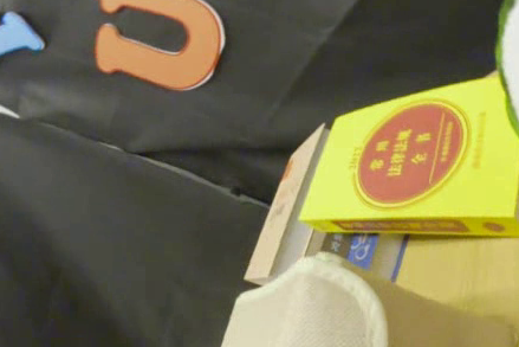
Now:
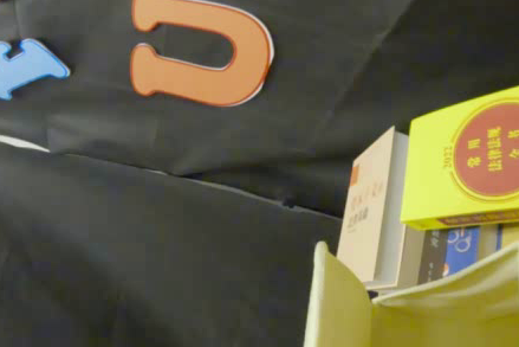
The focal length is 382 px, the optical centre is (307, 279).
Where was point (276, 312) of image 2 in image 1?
[205, 297]
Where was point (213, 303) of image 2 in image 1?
[146, 282]
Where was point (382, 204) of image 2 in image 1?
[294, 201]
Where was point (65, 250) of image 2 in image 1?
[19, 215]
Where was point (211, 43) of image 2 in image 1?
[167, 28]
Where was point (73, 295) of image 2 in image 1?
[20, 259]
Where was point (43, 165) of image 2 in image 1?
[12, 130]
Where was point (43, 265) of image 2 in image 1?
out of view
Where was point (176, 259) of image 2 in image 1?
[118, 235]
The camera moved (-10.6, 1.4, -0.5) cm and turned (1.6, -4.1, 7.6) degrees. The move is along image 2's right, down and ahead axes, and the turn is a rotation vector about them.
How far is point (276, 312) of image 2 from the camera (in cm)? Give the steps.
Same point in image 1: (205, 297)
Lens distortion: small
With the camera's turn undone = (205, 297) rotated by (-1.6, 4.1, -7.6) degrees = (237, 319)
Disparity in x = 237 - 276 = -39 px
Pixels from centre = 237 - 307 = -70 px
Depth = (focal length * move right - pixels from centre * move ahead) / disparity = (382 * (-10.6) - (-70) * (-0.5)) / (-39) = (-4049.2 - 35) / (-39) = -4084.2 / (-39) = 104.7 cm
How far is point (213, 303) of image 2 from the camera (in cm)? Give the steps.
Same point in image 1: (146, 282)
Lens distortion: too large to triangulate
Depth ≈ 100.0 cm
